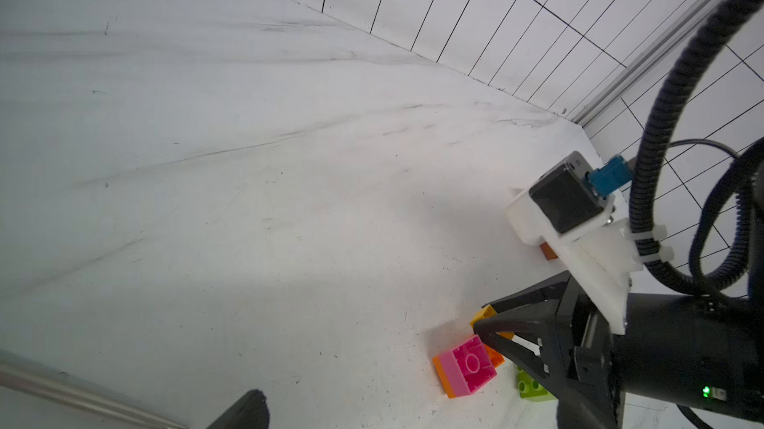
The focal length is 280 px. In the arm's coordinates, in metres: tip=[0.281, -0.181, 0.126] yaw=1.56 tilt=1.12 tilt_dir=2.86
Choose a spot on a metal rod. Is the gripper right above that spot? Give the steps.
Metal rod: pixel (77, 394)
Where the gripper would land: (323, 420)
Error right in the image ≈ -0.117 m
Error up in the image ≈ 0.008 m
Image right, in the arm's axes = (cos(yaw), sin(yaw)) = (cos(1.56), sin(1.56)) = (0.011, 1.000)
Image up, in the arm's axes = (-sin(yaw), cos(yaw)) = (-1.000, 0.011)
Move = error right × image right + error up × image up = -0.117 × (0.011, 1.000) + 0.008 × (-1.000, 0.011) = (-0.009, -0.117) m
Goal = tip + move = (0.281, -0.181) + (-0.009, -0.117) = (0.272, -0.298) m
Distance to move = √((-0.009)² + (-0.117)²) = 0.117 m
Lined up (within 0.02 m)? 0.117 ≥ 0.02, so no
